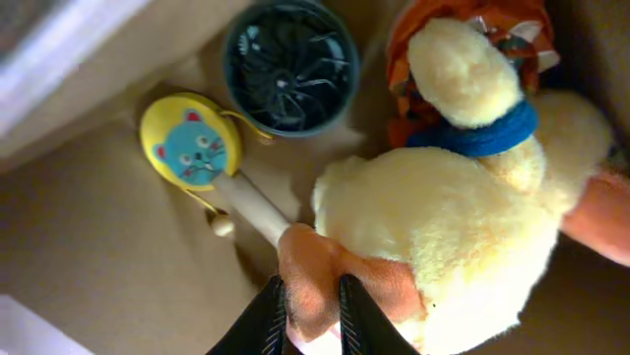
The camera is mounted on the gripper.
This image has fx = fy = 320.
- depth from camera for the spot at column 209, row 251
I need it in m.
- 0.183m
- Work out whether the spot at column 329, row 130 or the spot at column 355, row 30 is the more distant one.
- the spot at column 329, row 130
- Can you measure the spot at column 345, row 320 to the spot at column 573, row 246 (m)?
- 0.145m
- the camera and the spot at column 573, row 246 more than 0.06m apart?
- yes
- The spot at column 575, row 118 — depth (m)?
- 0.109m
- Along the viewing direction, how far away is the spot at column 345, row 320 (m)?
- 0.078m
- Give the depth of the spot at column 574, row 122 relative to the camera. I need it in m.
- 0.108m
